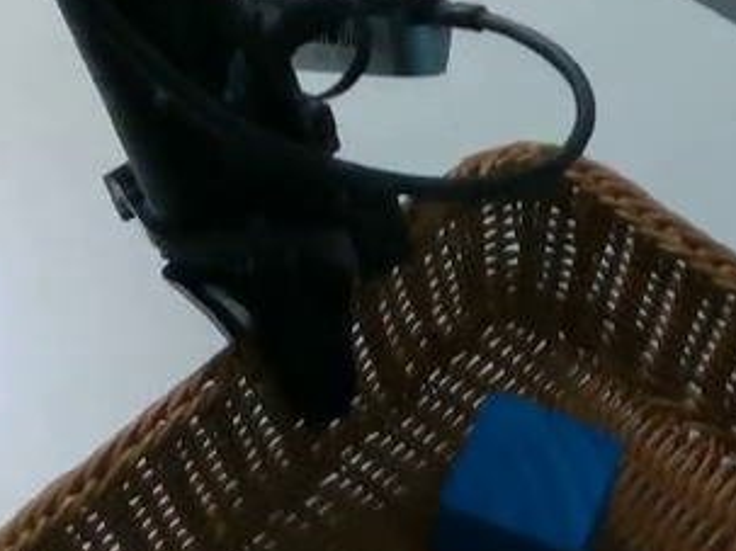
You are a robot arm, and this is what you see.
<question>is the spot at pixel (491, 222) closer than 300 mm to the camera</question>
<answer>no</answer>
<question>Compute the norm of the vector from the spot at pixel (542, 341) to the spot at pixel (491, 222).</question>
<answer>57 mm</answer>
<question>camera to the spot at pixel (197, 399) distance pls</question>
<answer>510 mm</answer>
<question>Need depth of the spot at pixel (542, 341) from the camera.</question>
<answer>617 mm</answer>
